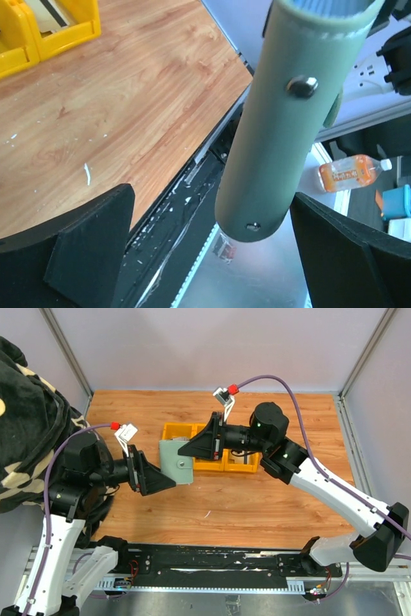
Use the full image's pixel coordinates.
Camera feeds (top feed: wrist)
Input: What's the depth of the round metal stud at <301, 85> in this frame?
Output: about 7.3 centimeters
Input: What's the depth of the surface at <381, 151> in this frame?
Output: about 214.6 centimeters
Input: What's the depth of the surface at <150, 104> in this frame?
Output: about 53.5 centimeters
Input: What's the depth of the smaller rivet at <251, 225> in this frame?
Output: about 11.3 centimeters
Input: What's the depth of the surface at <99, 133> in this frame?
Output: about 45.1 centimeters
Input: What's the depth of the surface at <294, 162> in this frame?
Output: about 9.2 centimeters
